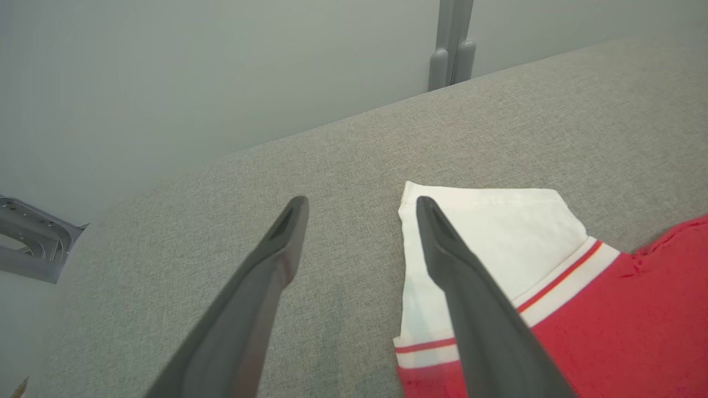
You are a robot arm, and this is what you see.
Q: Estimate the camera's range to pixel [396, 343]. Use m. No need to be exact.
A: 0.18
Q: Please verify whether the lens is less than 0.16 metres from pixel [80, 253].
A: No
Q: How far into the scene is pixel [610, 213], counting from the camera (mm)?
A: 198
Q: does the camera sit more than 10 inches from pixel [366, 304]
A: No
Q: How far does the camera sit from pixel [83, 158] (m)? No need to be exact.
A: 0.53
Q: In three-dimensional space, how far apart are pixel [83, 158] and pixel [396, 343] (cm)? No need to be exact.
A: 70
